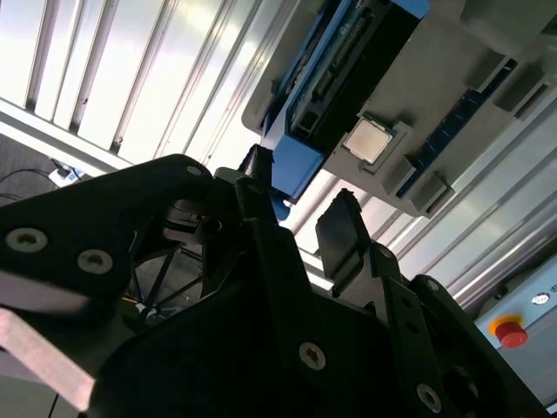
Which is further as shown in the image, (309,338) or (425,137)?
(425,137)

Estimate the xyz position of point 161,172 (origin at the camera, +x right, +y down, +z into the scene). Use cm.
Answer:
(-3.3, -1.0, 9.8)

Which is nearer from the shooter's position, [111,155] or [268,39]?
[268,39]

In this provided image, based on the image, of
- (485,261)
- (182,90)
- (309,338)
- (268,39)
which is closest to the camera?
(309,338)

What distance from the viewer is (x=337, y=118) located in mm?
155

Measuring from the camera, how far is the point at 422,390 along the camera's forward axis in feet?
0.22

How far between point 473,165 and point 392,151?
0.09 m

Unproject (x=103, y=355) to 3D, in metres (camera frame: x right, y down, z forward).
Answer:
(-0.031, 0.026, 0.060)

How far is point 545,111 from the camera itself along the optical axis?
0.30 meters

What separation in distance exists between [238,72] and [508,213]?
0.31 m

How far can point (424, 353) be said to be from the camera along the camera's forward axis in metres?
0.08

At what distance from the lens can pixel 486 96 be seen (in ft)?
0.87

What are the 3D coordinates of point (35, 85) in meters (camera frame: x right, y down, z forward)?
(-0.219, -0.110, 0.309)

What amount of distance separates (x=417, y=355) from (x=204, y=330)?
0.05 metres

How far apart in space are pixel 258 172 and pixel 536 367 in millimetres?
510

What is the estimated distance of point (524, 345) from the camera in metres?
0.42

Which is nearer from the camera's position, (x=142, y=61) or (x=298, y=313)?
(x=298, y=313)

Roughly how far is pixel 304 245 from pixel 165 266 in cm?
104.4

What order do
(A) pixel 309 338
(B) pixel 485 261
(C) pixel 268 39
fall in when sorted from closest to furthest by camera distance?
(A) pixel 309 338 < (C) pixel 268 39 < (B) pixel 485 261

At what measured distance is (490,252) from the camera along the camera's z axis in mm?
387

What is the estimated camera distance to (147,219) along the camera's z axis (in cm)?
8.5

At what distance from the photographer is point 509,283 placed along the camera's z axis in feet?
1.29

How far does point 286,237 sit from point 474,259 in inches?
14.98
